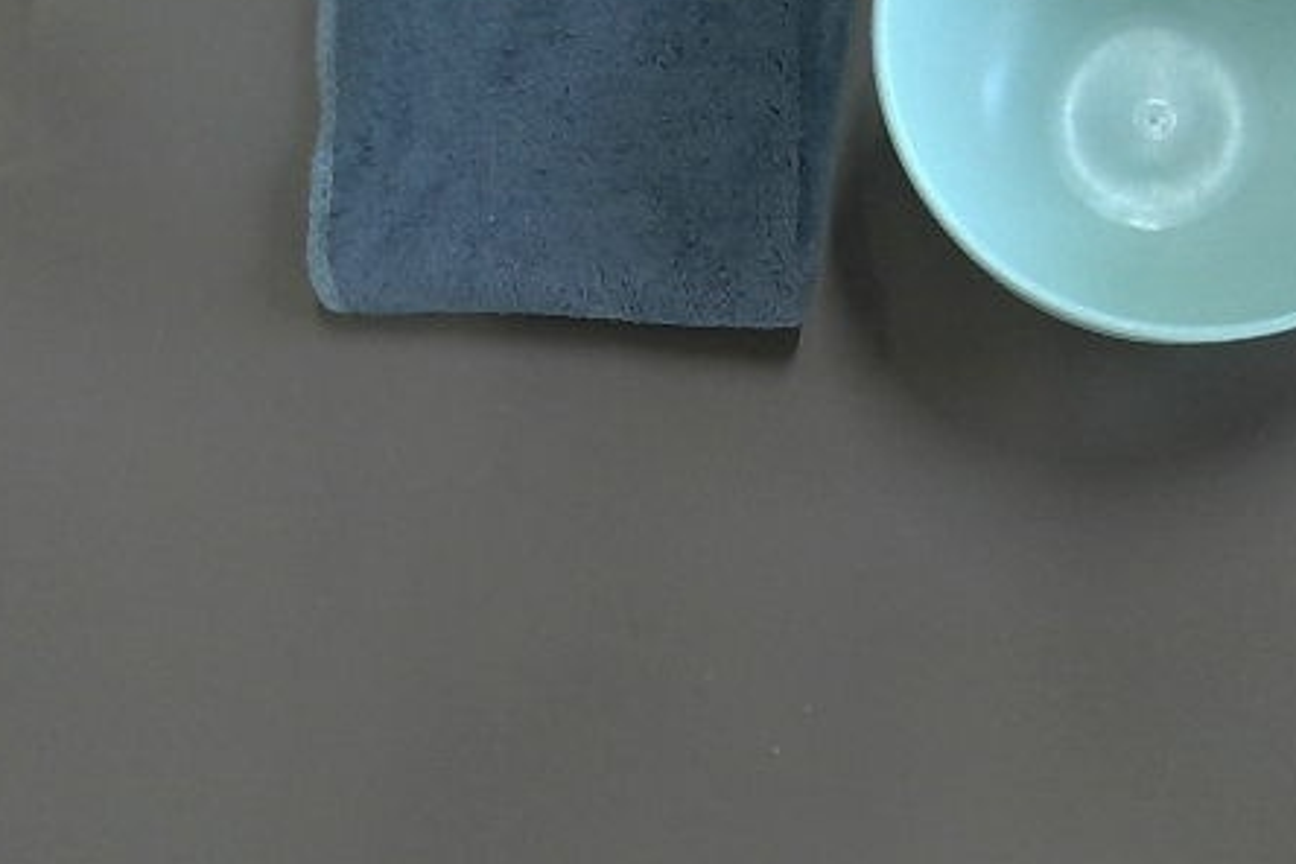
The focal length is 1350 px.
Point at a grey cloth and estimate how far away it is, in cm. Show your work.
Location: (579, 59)
Edge pixels: (322, 94), (836, 94)
Span in the image = 836 − 322 = 514 px
Physical span ≈ 13.1 cm
Distance = focal length × physical span ÷ span in the image = 1350 × 13.1 ÷ 514 = 34.4 cm
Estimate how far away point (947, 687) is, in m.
0.327
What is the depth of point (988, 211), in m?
0.304
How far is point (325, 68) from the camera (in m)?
0.344
